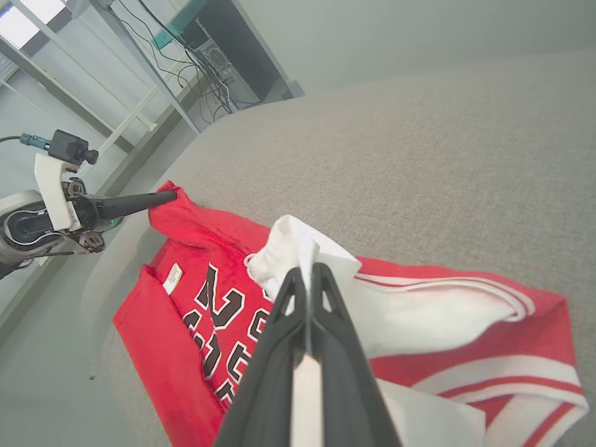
Operator: Is pixel (550, 102) nearer to the camera than pixel (524, 411), or the other way round?
Robot: pixel (524, 411)
Operator: How far from pixel (210, 240) is pixel (550, 102) (m)?
Robot: 0.328
Operator: Give the depth of pixel (210, 240) relative to the camera. Answer in m.
Robot: 0.341
Operator: Depth estimate for pixel (193, 16), please. Answer in m.
Robot: 1.093
Operator: Can you tell how far pixel (3, 116) is from the camera (m)?
Robot: 1.506
Operator: Give me the range from the camera to pixel (166, 117). Answer in m.
Robot: 1.814
Operator: Pixel (402, 347) closer than 0.2 m to the lens?
Robot: Yes.
